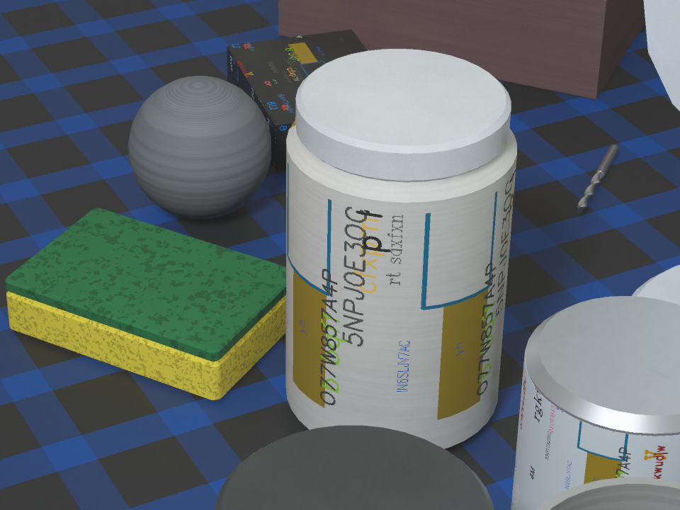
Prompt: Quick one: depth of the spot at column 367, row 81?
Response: ~693 mm

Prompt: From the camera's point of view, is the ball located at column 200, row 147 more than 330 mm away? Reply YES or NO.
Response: YES

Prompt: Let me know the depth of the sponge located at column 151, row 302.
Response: ~770 mm

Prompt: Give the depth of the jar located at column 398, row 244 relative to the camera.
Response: ~669 mm

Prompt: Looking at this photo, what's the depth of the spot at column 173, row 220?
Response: ~875 mm

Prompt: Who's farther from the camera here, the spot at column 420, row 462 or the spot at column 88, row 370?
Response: The spot at column 88, row 370

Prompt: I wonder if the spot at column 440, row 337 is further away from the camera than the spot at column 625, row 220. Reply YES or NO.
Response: NO

